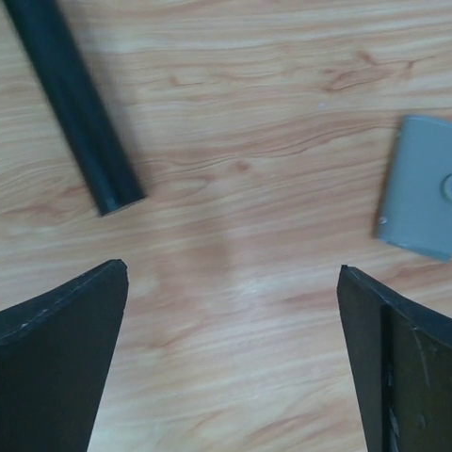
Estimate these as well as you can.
In the photo, the card holder located at (434, 185) is found to the right of the gripper.
